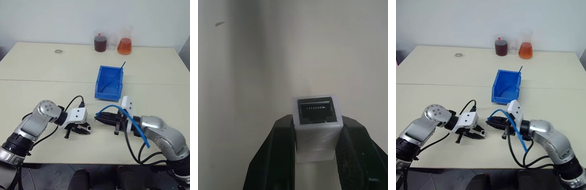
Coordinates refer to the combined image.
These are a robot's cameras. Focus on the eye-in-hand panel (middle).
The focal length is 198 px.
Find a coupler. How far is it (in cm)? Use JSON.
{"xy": [316, 125], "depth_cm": 8.1}
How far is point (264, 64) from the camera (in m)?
0.133
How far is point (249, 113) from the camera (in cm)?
12.1
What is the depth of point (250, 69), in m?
0.131
